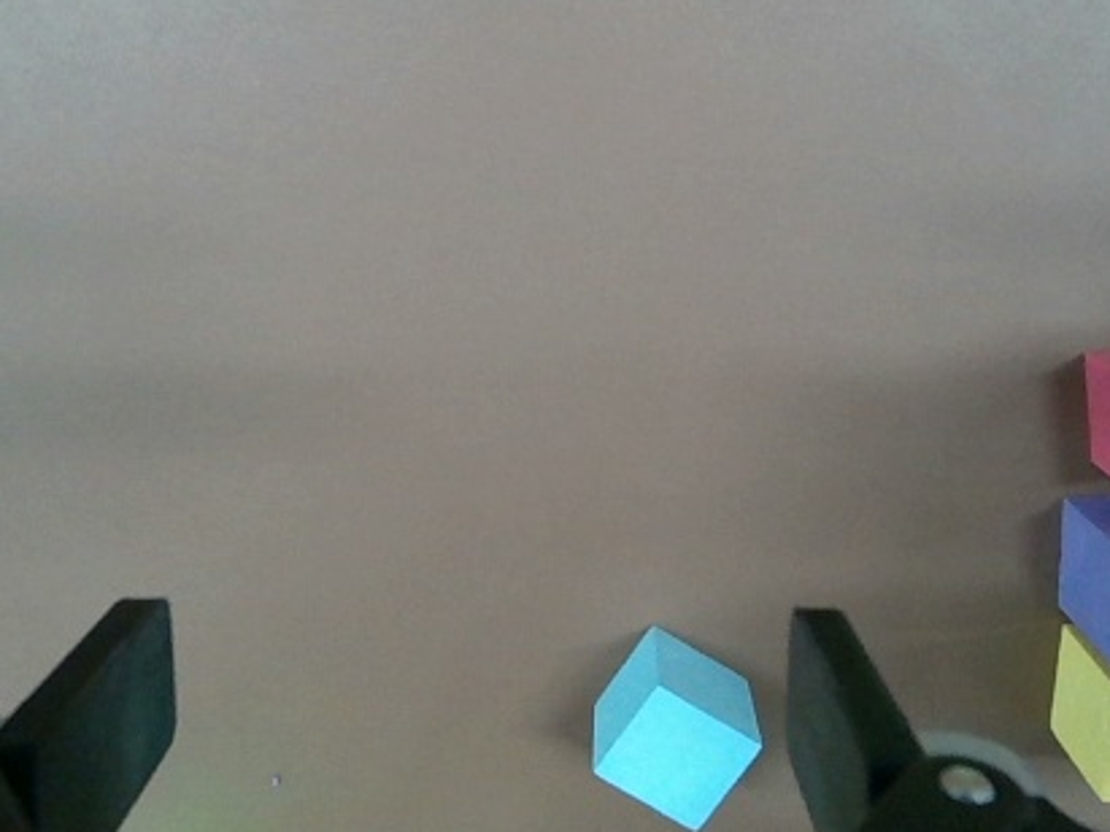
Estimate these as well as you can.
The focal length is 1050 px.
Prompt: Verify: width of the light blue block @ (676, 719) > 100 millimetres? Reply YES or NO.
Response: NO

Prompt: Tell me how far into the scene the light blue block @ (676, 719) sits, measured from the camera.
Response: I'd say 506 millimetres.

